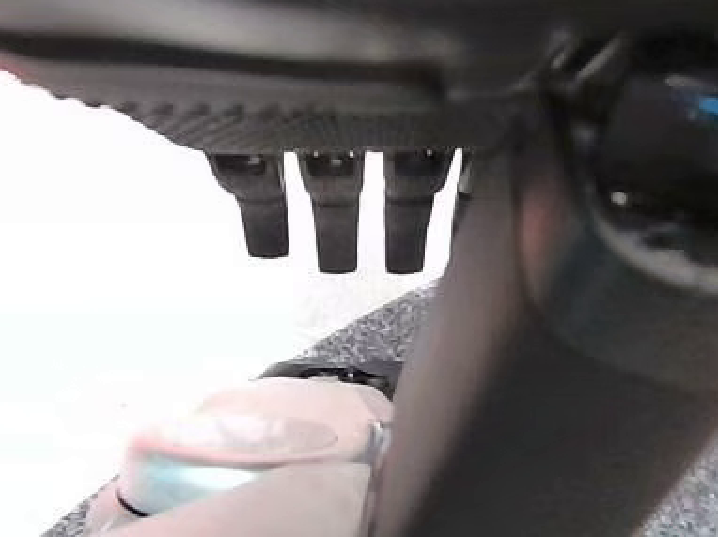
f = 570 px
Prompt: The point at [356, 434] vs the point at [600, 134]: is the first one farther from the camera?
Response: yes

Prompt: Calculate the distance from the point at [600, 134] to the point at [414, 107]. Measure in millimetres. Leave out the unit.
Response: 21

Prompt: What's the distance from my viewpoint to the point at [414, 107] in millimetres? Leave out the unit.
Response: 63

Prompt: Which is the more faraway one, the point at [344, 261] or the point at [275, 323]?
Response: point at [275, 323]

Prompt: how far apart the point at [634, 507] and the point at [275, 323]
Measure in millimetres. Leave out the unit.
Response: 485

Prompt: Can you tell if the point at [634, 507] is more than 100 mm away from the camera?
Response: no

